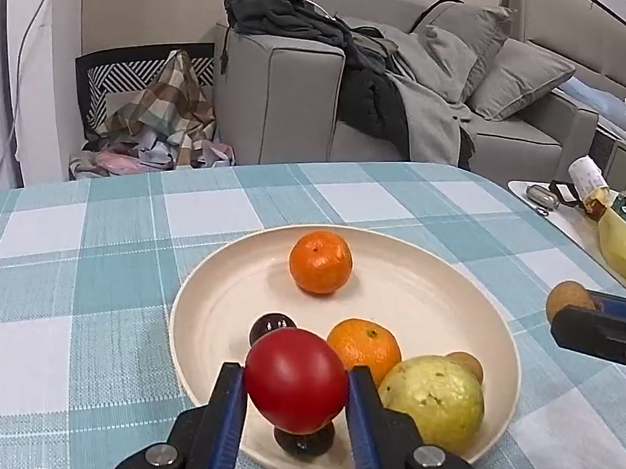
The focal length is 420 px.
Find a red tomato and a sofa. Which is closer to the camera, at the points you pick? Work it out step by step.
Red tomato: at (296, 380), depth ≈ 10.7 cm
Sofa: at (282, 100), depth ≈ 88.5 cm
Compare the depths: 10.7 < 88.5
Answer: red tomato
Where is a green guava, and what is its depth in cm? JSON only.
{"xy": [432, 402], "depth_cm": 15.6}
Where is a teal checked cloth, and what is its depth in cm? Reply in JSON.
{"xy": [36, 332], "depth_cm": 21.5}
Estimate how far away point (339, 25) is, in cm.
89.3
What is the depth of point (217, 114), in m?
1.380
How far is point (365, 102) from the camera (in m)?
0.940
